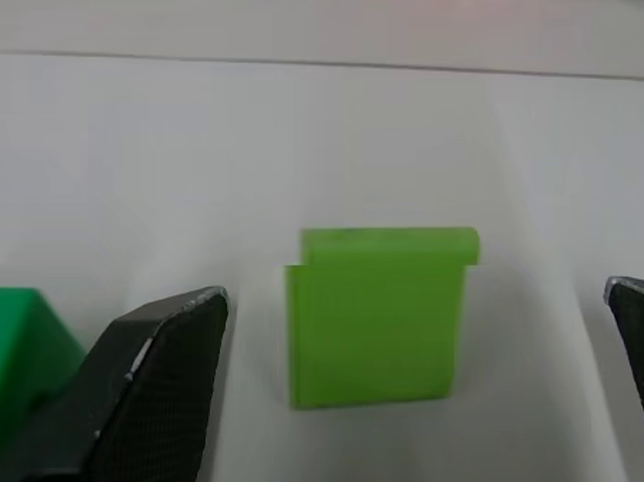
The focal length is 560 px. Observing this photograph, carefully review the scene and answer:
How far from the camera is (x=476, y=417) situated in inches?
4.10

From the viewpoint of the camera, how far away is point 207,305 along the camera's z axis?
87 mm

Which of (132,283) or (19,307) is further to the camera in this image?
(132,283)

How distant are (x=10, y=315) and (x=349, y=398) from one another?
5.7 centimetres

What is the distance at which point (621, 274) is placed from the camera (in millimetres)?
129

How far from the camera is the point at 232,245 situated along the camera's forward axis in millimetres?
131

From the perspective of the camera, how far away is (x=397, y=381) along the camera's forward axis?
0.340 ft

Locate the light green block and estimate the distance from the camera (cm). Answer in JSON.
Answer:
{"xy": [376, 311], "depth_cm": 9.8}

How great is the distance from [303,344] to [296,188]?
0.06 m

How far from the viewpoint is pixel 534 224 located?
0.459 feet

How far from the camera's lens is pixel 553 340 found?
0.12m

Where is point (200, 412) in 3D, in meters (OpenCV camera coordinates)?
(-0.018, 0.026, 0.083)

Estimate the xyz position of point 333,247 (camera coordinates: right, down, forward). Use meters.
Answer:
(0.002, 0.001, 0.093)

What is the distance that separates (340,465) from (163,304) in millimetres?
43

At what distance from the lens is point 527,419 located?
0.10 meters

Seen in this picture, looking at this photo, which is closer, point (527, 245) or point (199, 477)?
point (199, 477)
